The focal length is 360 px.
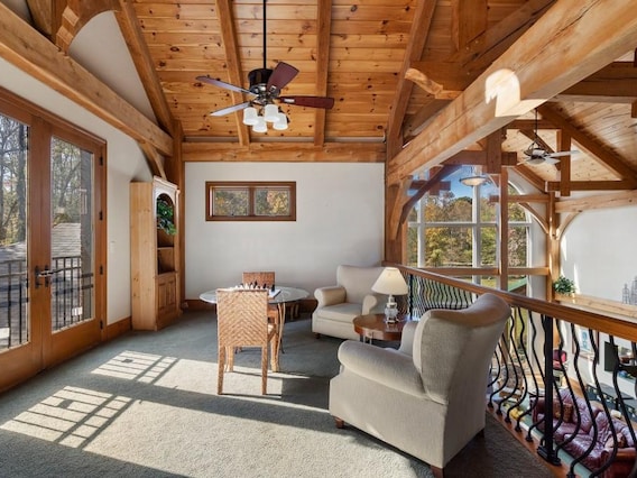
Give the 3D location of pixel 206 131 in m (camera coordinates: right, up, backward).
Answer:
(-2.01, 1.93, -6.37)

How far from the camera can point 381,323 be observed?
11.0ft

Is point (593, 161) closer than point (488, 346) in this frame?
No

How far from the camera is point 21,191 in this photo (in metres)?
3.15

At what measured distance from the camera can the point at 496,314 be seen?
1.98m

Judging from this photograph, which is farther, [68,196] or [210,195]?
[210,195]

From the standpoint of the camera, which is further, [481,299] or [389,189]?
[389,189]

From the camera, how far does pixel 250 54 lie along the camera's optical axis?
490 centimetres

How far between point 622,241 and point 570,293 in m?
1.65

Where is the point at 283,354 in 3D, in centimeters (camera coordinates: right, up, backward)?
(-39, -128, -396)

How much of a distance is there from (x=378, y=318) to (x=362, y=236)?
3.12 meters

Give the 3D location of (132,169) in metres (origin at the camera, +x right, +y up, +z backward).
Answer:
(-2.72, 1.01, -5.17)

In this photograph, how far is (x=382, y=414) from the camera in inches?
85.2

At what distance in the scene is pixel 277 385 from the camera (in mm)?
3122

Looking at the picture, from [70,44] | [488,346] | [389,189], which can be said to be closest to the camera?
[488,346]

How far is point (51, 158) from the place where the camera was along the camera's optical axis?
3.52m

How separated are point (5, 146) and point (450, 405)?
3.92 metres

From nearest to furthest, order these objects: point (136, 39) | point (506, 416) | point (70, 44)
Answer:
1. point (506, 416)
2. point (70, 44)
3. point (136, 39)

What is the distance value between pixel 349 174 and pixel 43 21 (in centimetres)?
464

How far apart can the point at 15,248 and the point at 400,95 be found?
5076 millimetres

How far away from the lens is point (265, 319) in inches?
118

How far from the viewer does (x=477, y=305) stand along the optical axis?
2.13 meters

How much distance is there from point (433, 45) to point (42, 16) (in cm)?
438
